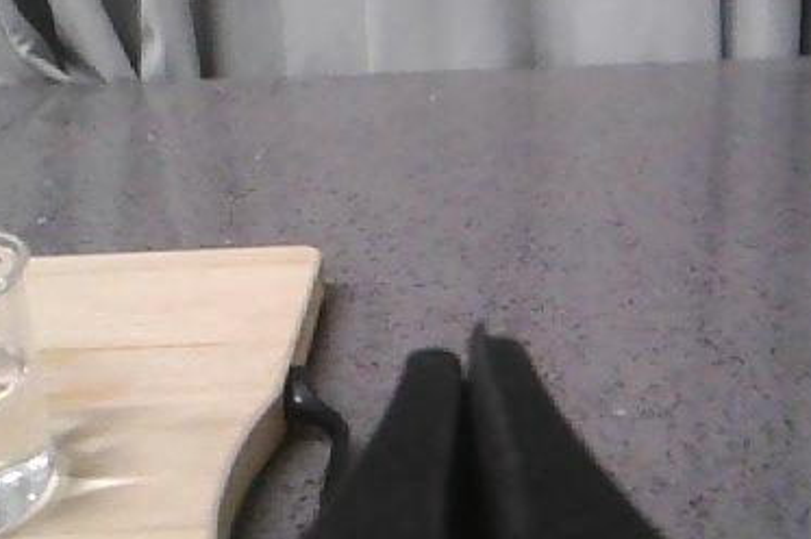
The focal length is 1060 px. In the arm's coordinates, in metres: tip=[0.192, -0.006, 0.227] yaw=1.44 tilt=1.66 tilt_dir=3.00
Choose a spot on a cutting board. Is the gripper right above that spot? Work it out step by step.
Cutting board: at (168, 351)
Where the gripper would land: below the image
Gap right in the image ≈ -0.097 m
Gap up in the image ≈ 0.191 m
Image right, in the arm's axes = (cos(yaw), sin(yaw)) = (cos(1.44), sin(1.44)) = (0.130, 0.991)
Image up, in the arm's axes = (-sin(yaw), cos(yaw)) = (-0.991, 0.130)
Move = gap right * image right + gap up * image up = -0.097 * (0.130, 0.991) + 0.191 * (-0.991, 0.130) = (-0.202, -0.071) m
Target = tip + move = (0.192, -0.006) + (-0.202, -0.071) = (-0.010, -0.077) m
Distance to move = sqrt((-0.202)^2 + (-0.071)^2) = 0.214 m
Lined up (within 0.02 m)? 0.214 >= 0.02, so no
